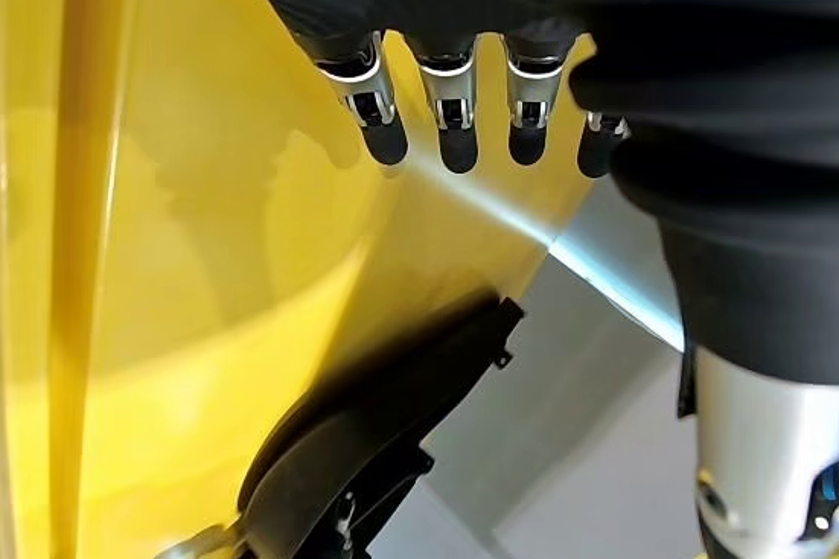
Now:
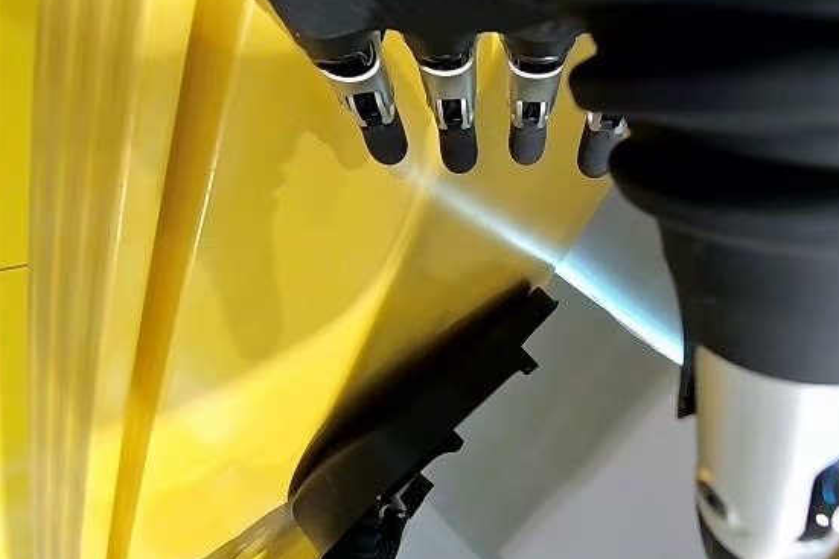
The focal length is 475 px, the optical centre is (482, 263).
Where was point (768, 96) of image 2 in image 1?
on the gripper
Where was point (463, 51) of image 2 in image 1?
on the gripper
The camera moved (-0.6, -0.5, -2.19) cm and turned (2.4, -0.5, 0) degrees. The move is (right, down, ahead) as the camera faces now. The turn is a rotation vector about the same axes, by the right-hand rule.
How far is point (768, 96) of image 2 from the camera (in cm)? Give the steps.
Match in image 1: it moves with the camera, so can't triangulate
Depth by eye ~ 4.4 cm
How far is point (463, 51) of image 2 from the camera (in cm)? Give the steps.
Match in image 1: it moves with the camera, so can't triangulate
Depth by eye ~ 12.6 cm
